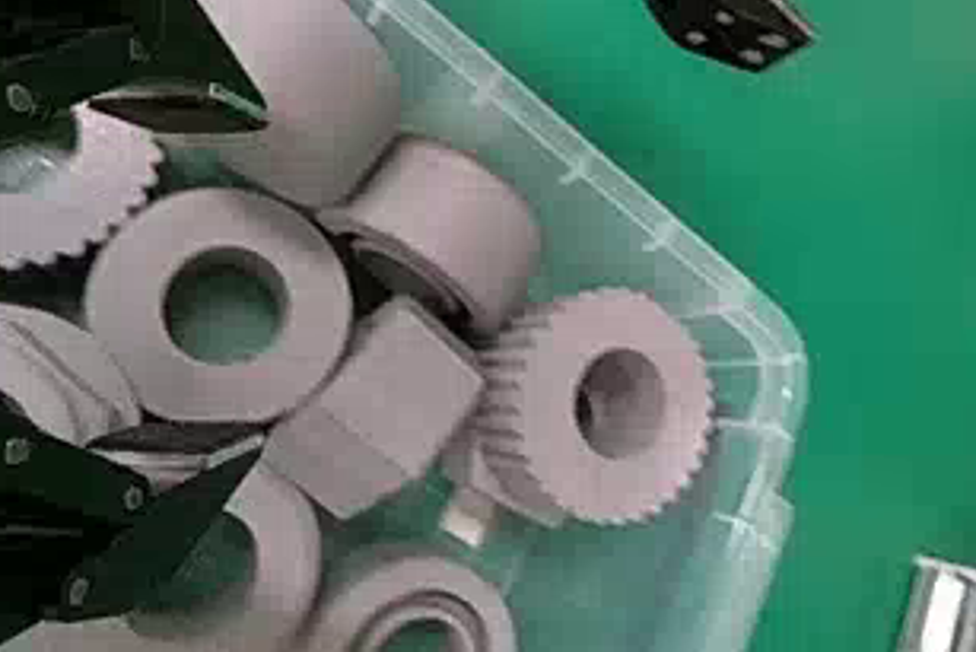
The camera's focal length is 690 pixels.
So how far away from us is the ridged gear at pixel [621, 453] in this picture?
a. 226 mm
b. 160 mm
c. 318 mm
d. 450 mm
c
To grasp the ridged gear at pixel [621, 453], what opening width is needed?
a. 25 mm
b. 52 mm
c. 109 mm
c
